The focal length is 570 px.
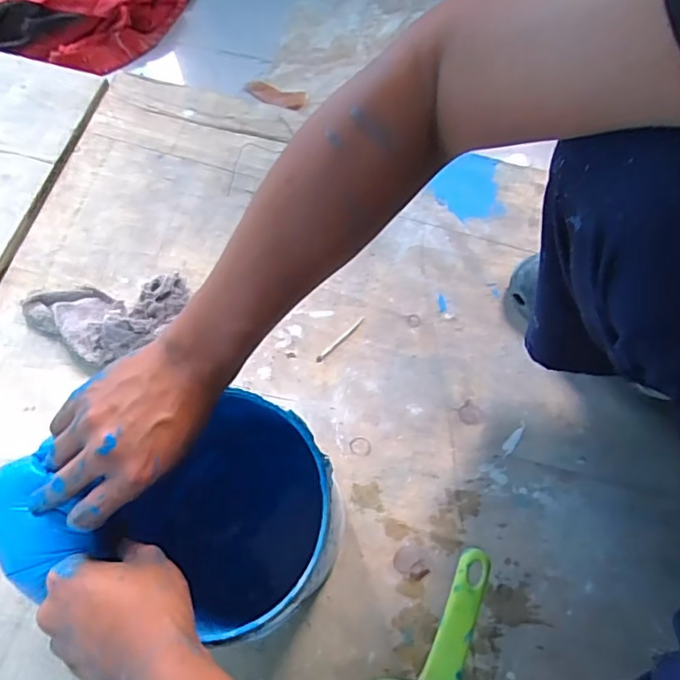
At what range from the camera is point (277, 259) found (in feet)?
1.218

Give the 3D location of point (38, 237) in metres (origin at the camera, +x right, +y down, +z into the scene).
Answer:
(-0.370, -0.125, 0.695)

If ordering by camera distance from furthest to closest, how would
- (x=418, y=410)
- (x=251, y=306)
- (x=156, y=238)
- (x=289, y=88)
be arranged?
(x=289, y=88) → (x=156, y=238) → (x=418, y=410) → (x=251, y=306)

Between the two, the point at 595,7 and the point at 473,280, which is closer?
the point at 595,7

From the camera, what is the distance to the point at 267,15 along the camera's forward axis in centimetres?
91.4

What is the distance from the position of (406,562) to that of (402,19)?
2.724 ft

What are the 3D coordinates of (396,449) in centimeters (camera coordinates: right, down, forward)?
(6.2, 12.0, 61.8)

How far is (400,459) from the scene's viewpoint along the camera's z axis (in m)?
0.614

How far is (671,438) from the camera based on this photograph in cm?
62.5

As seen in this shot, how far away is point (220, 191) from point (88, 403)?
1.372 feet

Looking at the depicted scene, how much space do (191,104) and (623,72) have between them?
0.655m

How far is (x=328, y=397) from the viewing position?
0.639m

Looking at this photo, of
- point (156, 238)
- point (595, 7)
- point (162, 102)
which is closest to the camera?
point (595, 7)

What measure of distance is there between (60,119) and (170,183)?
0.179 meters

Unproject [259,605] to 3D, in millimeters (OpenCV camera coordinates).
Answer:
(-75, 250, 534)

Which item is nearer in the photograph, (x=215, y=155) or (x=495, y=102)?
(x=495, y=102)

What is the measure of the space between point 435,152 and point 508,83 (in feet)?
0.265

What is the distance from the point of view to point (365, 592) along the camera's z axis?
57.1 centimetres

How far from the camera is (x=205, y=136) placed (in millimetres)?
753

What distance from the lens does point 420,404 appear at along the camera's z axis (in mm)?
637

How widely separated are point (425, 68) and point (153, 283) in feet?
1.471

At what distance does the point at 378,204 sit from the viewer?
14.25 inches

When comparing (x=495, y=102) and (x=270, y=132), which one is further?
(x=270, y=132)
